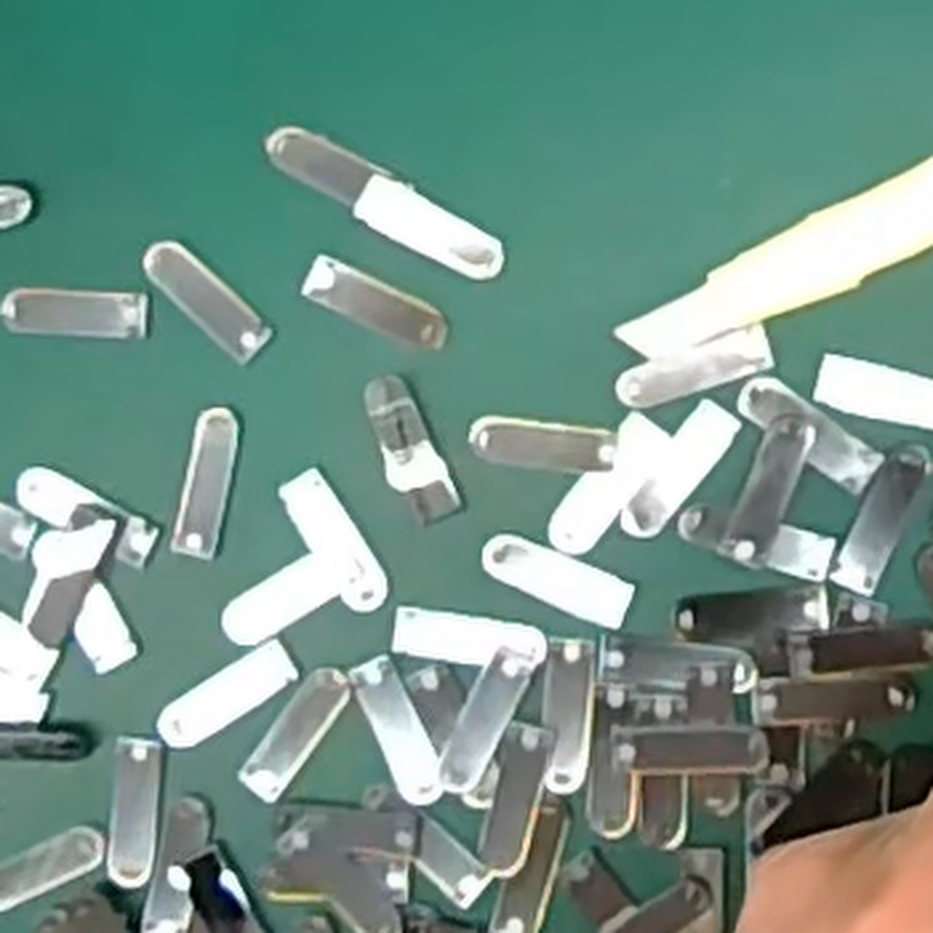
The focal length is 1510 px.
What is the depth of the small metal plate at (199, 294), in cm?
28.2
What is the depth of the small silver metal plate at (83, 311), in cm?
28.5
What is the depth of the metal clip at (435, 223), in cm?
27.6
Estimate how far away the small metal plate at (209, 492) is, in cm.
28.3
